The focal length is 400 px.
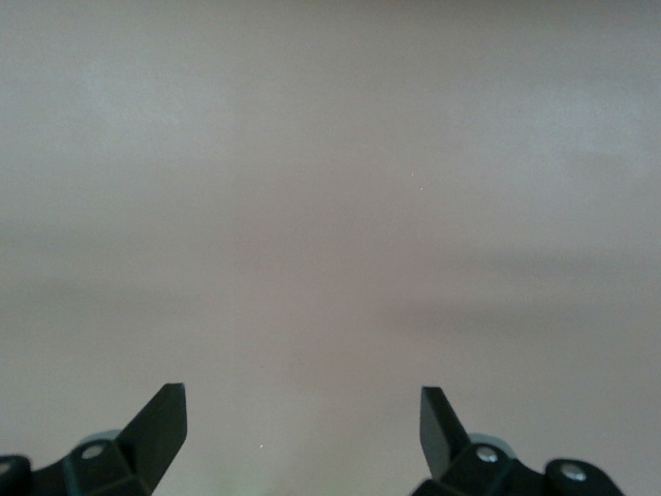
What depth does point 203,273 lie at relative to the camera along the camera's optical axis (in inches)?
22.93

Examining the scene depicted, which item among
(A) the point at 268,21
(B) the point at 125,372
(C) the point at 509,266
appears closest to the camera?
(A) the point at 268,21

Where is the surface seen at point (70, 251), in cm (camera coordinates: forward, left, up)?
(57.8, 38.2, -0.3)

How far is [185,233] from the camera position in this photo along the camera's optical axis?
1.870 feet

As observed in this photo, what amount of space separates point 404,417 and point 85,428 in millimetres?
514

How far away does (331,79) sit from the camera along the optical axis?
524mm

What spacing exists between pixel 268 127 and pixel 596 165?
452 mm

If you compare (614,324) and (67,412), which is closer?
(614,324)

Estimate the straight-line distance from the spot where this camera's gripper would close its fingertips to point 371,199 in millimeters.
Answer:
419

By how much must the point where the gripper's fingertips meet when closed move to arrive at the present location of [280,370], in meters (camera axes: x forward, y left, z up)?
(0.450, 0.070, -0.126)

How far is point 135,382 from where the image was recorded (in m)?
0.62

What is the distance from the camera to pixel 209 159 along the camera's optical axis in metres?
0.55

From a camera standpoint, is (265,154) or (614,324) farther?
(614,324)

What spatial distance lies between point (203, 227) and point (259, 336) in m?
0.18

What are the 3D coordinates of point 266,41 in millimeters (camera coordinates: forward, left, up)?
(514, 86, 269)

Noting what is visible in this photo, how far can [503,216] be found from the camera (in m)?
0.56

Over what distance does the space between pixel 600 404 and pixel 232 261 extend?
607 mm

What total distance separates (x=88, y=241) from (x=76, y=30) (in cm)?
28.0

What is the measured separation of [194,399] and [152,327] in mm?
134

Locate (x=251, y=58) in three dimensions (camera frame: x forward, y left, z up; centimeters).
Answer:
(51.9, 10.7, 25.0)

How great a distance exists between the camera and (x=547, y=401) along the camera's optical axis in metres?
0.62

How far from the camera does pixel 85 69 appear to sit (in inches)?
20.63

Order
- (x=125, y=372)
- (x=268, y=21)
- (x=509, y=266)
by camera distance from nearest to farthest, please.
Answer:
(x=268, y=21) → (x=509, y=266) → (x=125, y=372)

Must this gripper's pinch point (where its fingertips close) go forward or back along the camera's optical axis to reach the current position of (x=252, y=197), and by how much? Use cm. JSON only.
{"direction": "forward", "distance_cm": 39.4}

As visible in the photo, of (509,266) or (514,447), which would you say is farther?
(514,447)

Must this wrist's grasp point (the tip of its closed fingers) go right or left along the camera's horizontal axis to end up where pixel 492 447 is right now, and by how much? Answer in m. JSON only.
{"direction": "right", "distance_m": 0.053}

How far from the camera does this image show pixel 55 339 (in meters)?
0.61
